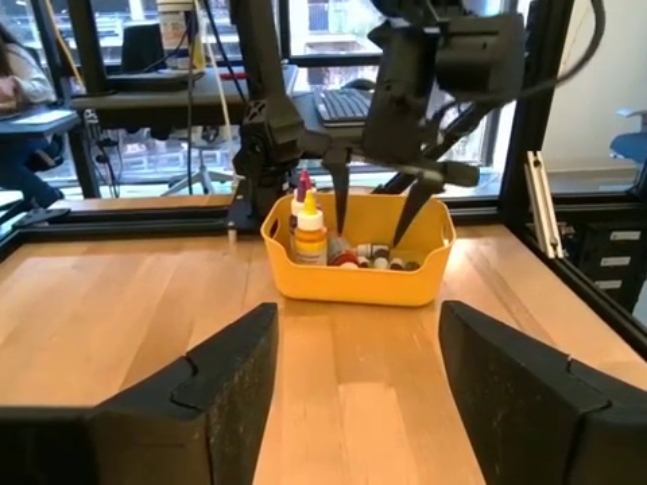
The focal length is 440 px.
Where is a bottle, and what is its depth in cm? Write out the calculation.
Location: (312, 235)
Opposite edges: (310, 191), (310, 264)
Apparent size = 264 − 191 = 73 px
Actual size ≈ 7.9 cm
Distance from the camera = focal length × actual size / apparent size = 440 × 7.9 / 73 = 47.6 cm
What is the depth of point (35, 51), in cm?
250.8
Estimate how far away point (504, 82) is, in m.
0.378
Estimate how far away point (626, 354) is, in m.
0.401
